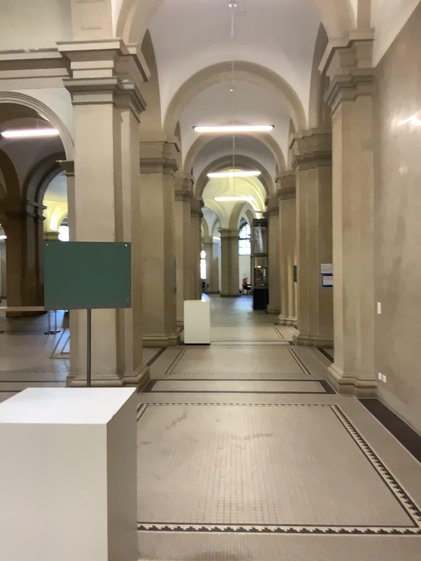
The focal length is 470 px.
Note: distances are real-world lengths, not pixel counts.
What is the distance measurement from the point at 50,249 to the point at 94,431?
1.21 meters

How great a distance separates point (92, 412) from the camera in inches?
82.0

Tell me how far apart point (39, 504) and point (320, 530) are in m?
1.76

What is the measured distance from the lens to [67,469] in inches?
77.1

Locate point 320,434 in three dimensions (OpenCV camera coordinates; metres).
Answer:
(1.08, 1.56, 4.55)

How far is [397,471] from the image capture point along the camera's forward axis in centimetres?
371

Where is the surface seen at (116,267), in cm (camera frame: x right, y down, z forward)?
(-57, -4, 284)

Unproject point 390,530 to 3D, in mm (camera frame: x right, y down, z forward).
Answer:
(1104, 1565, 2855)

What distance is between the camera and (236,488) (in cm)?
345

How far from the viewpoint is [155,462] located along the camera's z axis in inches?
154

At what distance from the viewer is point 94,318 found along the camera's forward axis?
282cm

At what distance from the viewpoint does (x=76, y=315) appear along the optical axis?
2.77 meters

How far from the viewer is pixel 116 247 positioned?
2871 mm

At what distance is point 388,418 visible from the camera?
492 centimetres

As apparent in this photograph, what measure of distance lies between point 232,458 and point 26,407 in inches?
93.2

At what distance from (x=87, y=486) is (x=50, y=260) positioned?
4.34ft
